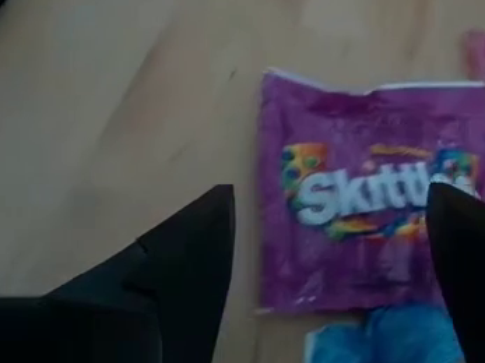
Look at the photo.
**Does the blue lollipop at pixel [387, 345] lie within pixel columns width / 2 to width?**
yes

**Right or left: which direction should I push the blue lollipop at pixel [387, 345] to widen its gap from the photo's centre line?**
right

